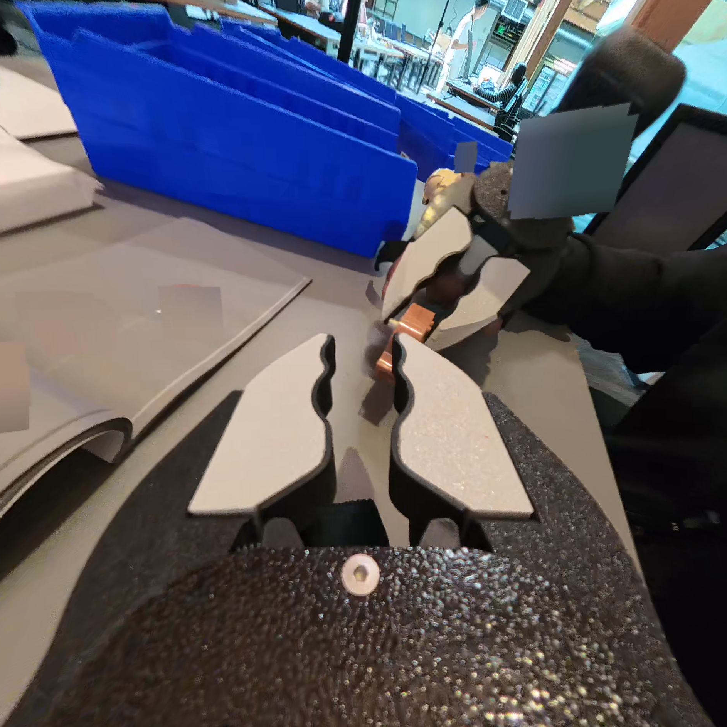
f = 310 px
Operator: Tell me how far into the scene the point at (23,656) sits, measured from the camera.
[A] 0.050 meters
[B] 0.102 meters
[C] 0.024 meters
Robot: [B]
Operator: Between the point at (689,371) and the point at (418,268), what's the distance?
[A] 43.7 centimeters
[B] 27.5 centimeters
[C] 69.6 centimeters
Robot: [B]
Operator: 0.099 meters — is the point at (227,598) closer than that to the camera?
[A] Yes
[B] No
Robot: [A]
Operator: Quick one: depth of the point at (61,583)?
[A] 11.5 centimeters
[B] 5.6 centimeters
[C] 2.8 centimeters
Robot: [A]
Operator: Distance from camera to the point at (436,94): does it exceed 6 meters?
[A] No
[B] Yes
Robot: [A]
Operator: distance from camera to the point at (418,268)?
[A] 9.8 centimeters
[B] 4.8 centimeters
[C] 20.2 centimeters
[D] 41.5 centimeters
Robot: [C]
